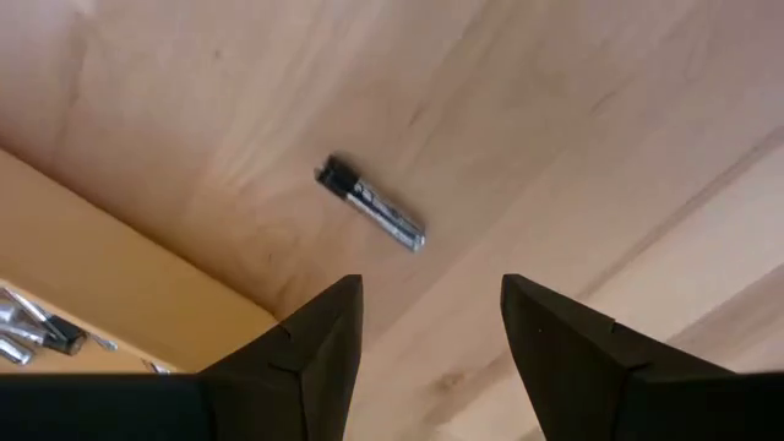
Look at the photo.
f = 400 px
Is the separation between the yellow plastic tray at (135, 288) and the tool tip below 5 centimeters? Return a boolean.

false

